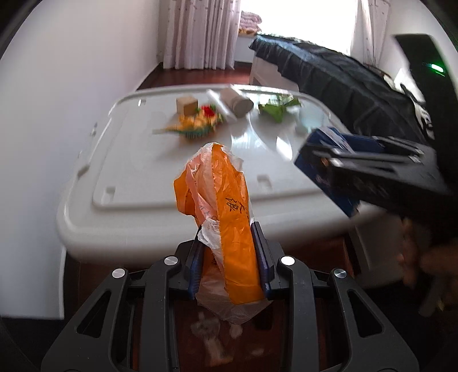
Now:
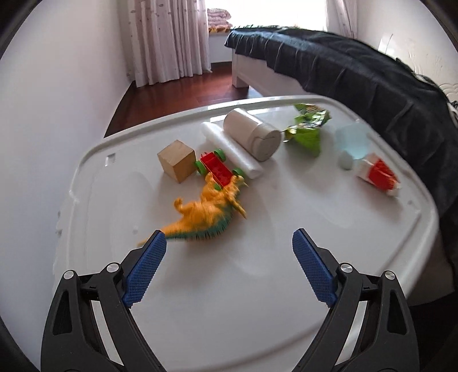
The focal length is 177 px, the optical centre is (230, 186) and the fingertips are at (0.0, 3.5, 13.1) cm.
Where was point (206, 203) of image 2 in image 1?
[196, 121]
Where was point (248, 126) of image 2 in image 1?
[233, 94]
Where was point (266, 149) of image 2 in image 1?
[241, 108]
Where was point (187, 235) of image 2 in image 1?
[180, 132]
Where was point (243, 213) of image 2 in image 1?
[214, 132]
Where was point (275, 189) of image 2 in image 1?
[240, 129]
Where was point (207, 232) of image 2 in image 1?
[192, 133]
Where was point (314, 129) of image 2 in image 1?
[279, 105]
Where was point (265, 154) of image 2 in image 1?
[241, 113]
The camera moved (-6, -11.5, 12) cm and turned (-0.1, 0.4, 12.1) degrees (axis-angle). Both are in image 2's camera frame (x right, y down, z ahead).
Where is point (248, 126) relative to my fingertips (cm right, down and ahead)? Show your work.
Same point in image 1: (233, 94)
Lens distortion: too large to triangulate
Estimated depth: about 22.3 cm
Right of the camera: about 2.4 cm
Down from the camera: about -7.9 cm
From the fingertips = (right, down, depth) - fingertips = (2.4, -7.9, 22.3) - (0.0, 3.5, 13.1) = (2.4, -11.4, 9.2) cm
If I closed now, would that point be between the fingertips? no
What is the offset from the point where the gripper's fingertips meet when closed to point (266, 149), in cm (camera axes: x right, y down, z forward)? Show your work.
Same point in image 1: (241, 108)
Lens distortion: small
Without the rotation = (241, 108) rotated by (0.1, -0.4, -12.1) degrees = (223, 107)
Shift in x = 223 - 266 = -43 px
Pixels from centre = 223 - 230 = -7 px
Depth = (focal length * move right - pixels from centre * move ahead) / shift = (177 * (-6) - (-7) * 12) / (-43) = (-1062 - (-84)) / (-43) = -978 / (-43) = 22.7 cm
Right of the camera: about 4.7 cm
Down from the camera: about -4.9 cm
From the fingertips = (right, down, depth) - fingertips = (4.7, -4.9, 22.7) - (0.0, 3.5, 13.1) = (4.7, -8.4, 9.6) cm
If I closed now, would that point be between the fingertips? no
